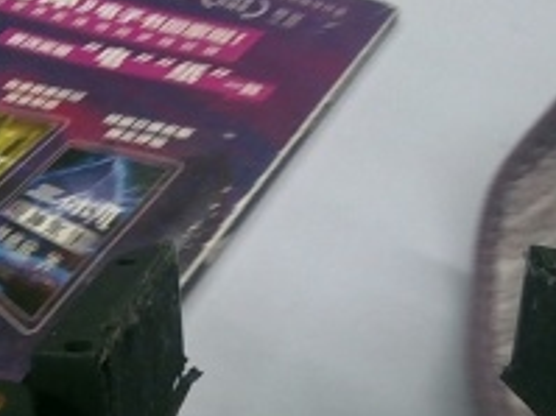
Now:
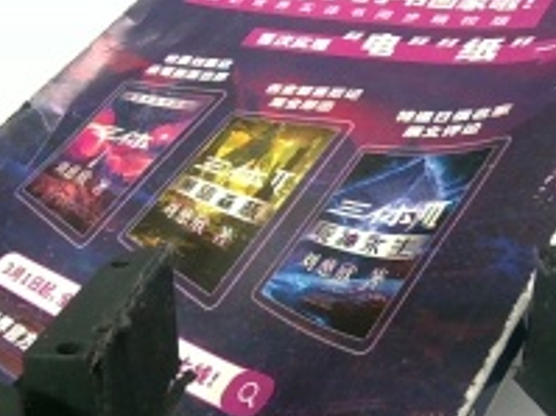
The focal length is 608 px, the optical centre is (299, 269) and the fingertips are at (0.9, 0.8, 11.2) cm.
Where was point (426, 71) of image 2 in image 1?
[139, 83]
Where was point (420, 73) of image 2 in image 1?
[134, 85]
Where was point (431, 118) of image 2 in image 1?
[131, 124]
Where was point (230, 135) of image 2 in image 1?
out of view
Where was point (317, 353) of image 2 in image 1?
out of view
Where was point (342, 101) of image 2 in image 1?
[65, 102]
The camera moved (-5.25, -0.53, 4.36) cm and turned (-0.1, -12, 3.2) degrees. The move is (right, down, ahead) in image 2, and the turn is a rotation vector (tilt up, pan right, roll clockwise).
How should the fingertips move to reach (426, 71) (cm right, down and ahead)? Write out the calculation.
In image 1: (139, 83)
Lens distortion: small
Without the rotation = (139, 83) rotated by (0.1, 12, -3.2) degrees = (260, 94)
Parallax in x = 260 - 426 = -166 px
Pixels from centre = 260 - 299 = -39 px
Depth = (focal length * move right - pixels from centre * move ahead) / parallax = (608 * (-5.25) - (-39) * 4.36) / (-166) = (-3192 - (-170.04)) / (-166) = -3021.96 / (-166) = 18.2 cm
Right of the camera = (x - centre x) * depth / focal length = (426 - 299) * 18.2 / 608 = 3.8 cm
Down from the camera = (y - centre y) * depth / focal length = (71 - 269) * 18.2 / 608 = -5.9 cm
From the fingertips = (right, down, depth) - fingertips = (3.8, -5.9, 18.2) - (0.9, 0.8, 11.2) = (2.9, -6.7, 7.0) cm
Between the fingers? no
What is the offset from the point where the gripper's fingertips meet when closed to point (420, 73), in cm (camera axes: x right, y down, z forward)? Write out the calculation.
In image 1: (134, 85)
Lens distortion: small
Without the rotation = (134, 85) rotated by (0.1, 12, -3.2) degrees = (256, 96)
Parallax in x = 256 - 420 = -164 px
Pixels from centre = 256 - 299 = -43 px
Depth = (focal length * move right - pixels from centre * move ahead) / parallax = (608 * (-5.25) - (-43) * 4.36) / (-164) = (-3192 - (-187.48)) / (-164) = -3004.52 / (-164) = 18.3 cm
Right of the camera = (x - centre x) * depth / focal length = (420 - 299) * 18.3 / 608 = 3.6 cm
Down from the camera = (y - centre y) * depth / focal length = (73 - 269) * 18.3 / 608 = -5.9 cm
From the fingertips = (right, down, depth) - fingertips = (3.6, -5.9, 18.3) - (0.9, 0.8, 11.2) = (2.7, -6.7, 7.1) cm
Between the fingers? no
